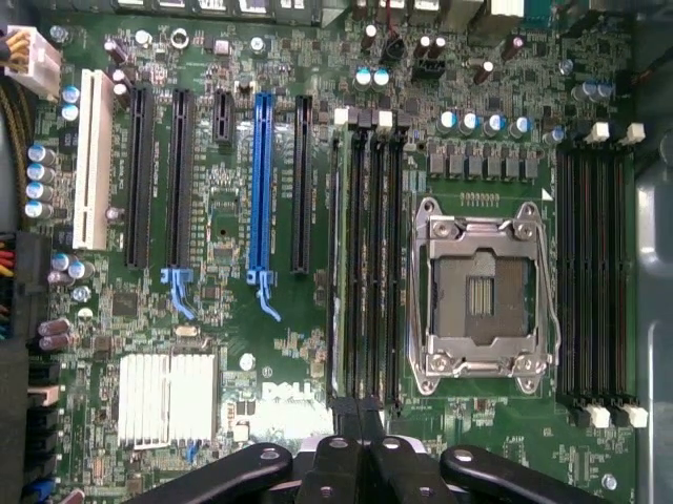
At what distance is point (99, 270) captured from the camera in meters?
0.21

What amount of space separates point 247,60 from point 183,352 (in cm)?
15.6

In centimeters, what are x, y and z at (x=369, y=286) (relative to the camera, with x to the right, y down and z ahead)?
(1.8, 1.5, 21.6)

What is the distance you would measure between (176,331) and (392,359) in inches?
4.38

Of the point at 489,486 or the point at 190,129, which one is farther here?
the point at 190,129

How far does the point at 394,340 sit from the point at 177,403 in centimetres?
11.2

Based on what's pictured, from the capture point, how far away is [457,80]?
0.23 m

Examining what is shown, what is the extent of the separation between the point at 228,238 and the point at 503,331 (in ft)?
0.50

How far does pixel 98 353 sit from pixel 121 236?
0.06 meters

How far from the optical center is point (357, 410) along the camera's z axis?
130 millimetres

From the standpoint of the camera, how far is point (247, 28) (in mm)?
219

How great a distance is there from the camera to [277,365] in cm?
21.2

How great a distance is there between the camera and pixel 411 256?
21.7 centimetres

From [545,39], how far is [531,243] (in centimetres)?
11.8

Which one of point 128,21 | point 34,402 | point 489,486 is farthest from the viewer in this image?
point 128,21

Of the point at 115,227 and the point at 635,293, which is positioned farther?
the point at 635,293

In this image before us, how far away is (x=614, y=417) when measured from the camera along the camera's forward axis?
210mm

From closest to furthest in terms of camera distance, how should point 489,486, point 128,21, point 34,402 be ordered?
1. point 489,486
2. point 34,402
3. point 128,21

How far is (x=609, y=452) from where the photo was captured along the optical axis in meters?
0.23

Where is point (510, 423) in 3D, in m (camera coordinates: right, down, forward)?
(0.094, 0.090, 0.220)

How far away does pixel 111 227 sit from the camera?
20.8 cm

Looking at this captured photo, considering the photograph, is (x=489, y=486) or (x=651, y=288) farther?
(x=651, y=288)

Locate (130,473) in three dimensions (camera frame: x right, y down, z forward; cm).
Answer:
(-10.2, 10.8, 20.4)
